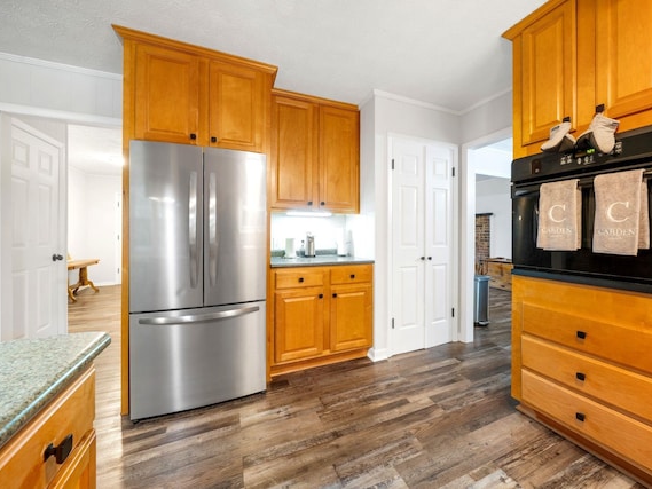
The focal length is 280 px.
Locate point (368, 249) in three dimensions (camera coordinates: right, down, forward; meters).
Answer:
(0.43, 0.04, 2.80)

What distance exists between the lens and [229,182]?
2.07m

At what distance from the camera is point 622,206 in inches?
48.4

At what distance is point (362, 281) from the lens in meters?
2.68

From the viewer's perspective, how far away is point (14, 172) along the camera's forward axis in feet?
8.19

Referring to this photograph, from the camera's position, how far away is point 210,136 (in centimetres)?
209

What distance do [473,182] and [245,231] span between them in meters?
2.55

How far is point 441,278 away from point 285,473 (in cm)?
227

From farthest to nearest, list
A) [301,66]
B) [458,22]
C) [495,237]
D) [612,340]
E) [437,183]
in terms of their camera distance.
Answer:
[495,237], [437,183], [301,66], [458,22], [612,340]

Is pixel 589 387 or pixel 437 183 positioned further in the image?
pixel 437 183

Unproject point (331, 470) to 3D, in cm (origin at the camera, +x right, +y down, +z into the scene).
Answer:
(3, 114, 145)

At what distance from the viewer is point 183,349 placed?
1.98 meters

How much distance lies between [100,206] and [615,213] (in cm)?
833

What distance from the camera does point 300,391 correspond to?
2203 mm

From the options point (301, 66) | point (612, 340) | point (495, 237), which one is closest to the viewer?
point (612, 340)

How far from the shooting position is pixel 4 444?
49 centimetres

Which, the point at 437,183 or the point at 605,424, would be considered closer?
the point at 605,424

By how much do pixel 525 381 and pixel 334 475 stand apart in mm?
1278

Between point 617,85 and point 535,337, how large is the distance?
1405 millimetres

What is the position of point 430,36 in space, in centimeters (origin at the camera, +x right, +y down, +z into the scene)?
(71, -142, 189)

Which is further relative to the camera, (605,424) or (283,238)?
(283,238)

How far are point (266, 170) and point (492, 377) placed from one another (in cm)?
247

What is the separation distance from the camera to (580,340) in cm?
143
